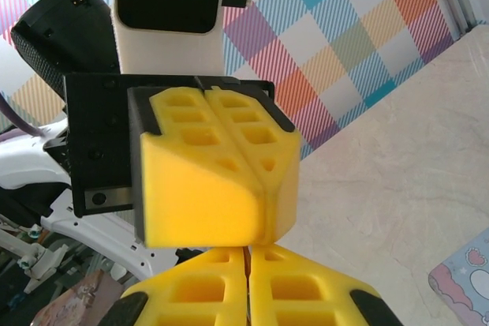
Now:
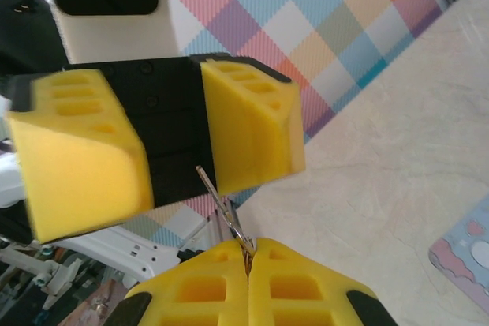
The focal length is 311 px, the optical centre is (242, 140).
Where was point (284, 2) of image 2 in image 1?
[302, 14]
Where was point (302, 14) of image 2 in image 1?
[318, 28]
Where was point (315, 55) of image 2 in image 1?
[327, 69]
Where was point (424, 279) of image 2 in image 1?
[418, 301]
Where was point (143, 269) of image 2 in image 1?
[142, 264]
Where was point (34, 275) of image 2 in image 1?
[18, 256]
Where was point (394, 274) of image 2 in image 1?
[389, 293]
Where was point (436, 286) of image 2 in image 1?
[430, 309]
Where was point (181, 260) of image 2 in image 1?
[180, 259]
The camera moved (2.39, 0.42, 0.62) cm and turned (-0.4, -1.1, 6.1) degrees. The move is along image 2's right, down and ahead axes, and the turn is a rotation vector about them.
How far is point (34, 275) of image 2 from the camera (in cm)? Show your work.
In image 1: (18, 256)
Lens distortion: small
With the camera's turn undone = (18, 256) rotated by (0.4, 1.1, -6.1) degrees = (41, 274)
Parallax in x = 41 - 34 = 7 px, too small to triangulate
Depth by eye ~ 122.1 cm
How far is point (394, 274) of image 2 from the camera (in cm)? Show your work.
In image 1: (389, 293)
Lens distortion: small
With the camera's turn undone = (389, 293) rotated by (0.4, 1.1, -6.1) degrees = (411, 275)
Parallax in x = 411 - 394 = 17 px
Pixels from centre = 411 - 242 = 169 px
Depth = (focal length * move right - pixels from centre * move ahead) / parallax = (311 * 2.39 - 169 * 0.62) / 17 = (743.29 - 104.78) / 17 = 638.51 / 17 = 37.6 cm
